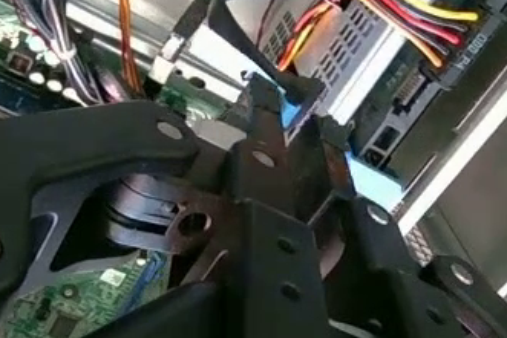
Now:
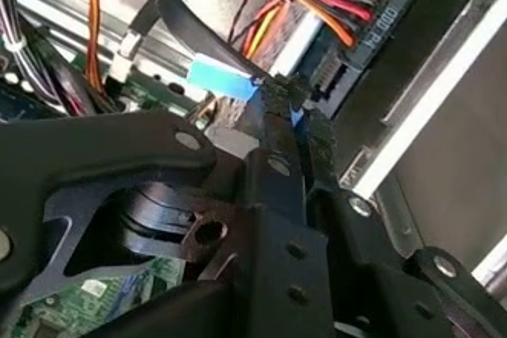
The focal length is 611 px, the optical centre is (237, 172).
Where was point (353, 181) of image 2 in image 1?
[420, 187]
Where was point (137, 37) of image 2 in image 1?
[180, 41]
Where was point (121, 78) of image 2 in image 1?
[162, 80]
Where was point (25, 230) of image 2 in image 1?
on the gripper
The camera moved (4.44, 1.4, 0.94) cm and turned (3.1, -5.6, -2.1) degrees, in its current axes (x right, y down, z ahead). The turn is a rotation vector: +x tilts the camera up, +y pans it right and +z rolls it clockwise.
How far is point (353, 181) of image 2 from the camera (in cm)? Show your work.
In image 1: (420, 187)
Lens distortion: small
Without the rotation = (420, 187) rotated by (-3.1, 5.6, 2.1) degrees = (487, 229)
Disparity in x = 487 − 353 = 134 px
Pixels from centre = 487 − 237 = 250 px
Depth = (focal length × move right − pixels from centre × move ahead) / disparity = (611 × 4.44 − 250 × 0.94) / 134 = (2712.84 − 235) / 134 = 2477.84 / 134 = 18.5 cm
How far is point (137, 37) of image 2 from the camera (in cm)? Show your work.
In image 1: (180, 41)
Lens distortion: small
Without the rotation = (180, 41) rotated by (-3.1, 5.6, 2.1) degrees = (244, 75)
Disparity in x = 244 − 137 = 107 px
Pixels from centre = 244 − 237 = 7 px
Depth = (focal length × move right − pixels from centre × move ahead) / disparity = (611 × 4.44 − 7 × 0.94) / 107 = (2712.84 − 6.58) / 107 = 2706.26 / 107 = 25.3 cm
